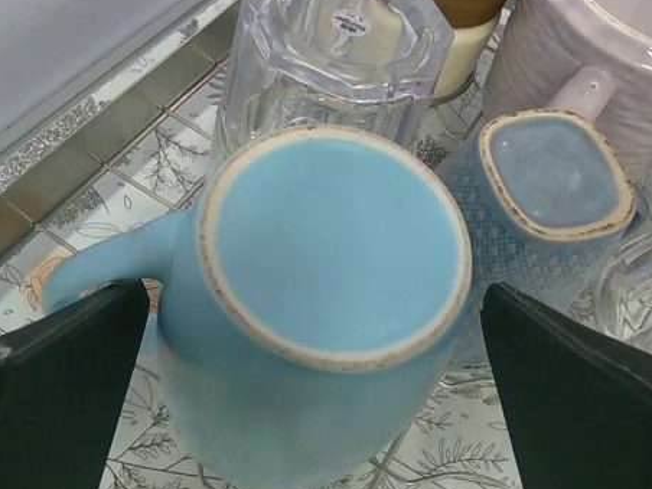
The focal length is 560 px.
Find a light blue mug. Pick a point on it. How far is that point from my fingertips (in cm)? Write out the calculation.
Where the fingertips would meet: at (307, 298), depth ~ 14.9 cm
Light blue mug: at (313, 270), depth ~ 11.0 cm
Forward = object depth - fingertip depth = 11.0 - 14.9 = -3.9 cm
Right of the fingertips ~ 0.2 cm
Down from the fingertips ~ -1.0 cm
Straight-line distance = sqrt(forward**2 + right**2 + down**2) = sqrt((-3.9)**2 + 0.2**2 + (-1.0)**2) = 4.0 cm
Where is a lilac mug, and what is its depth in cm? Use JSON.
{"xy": [644, 29], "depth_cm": 20.2}
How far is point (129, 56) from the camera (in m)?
0.385
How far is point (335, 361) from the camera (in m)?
0.102
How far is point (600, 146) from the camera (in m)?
0.161
